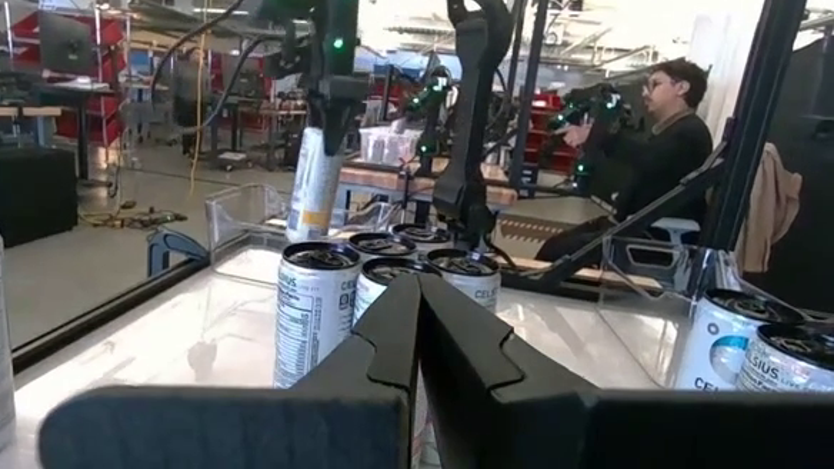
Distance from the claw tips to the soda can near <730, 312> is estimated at 29.7cm.
